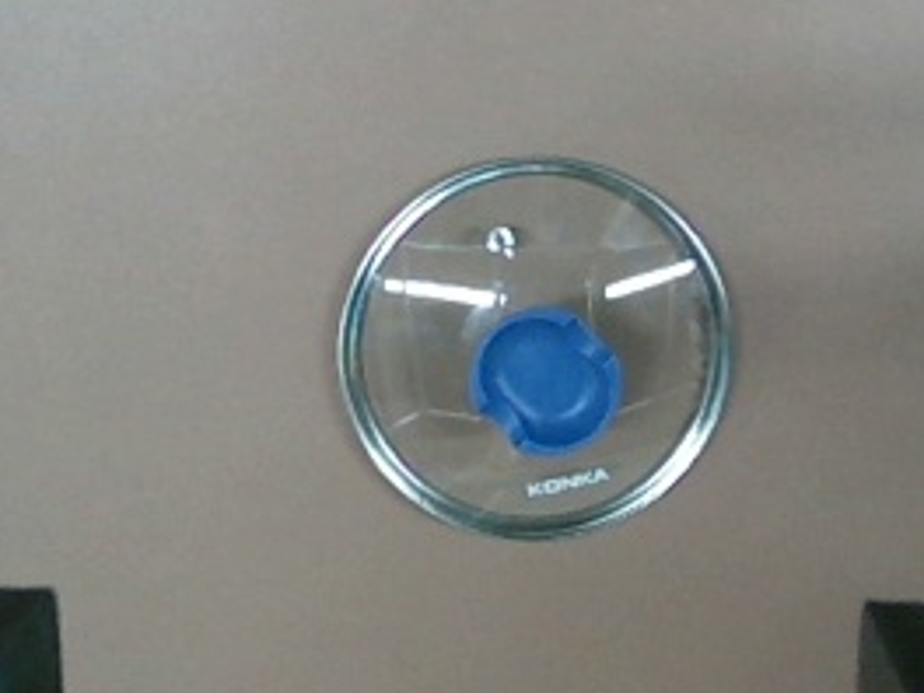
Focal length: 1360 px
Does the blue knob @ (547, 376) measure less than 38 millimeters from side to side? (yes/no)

No

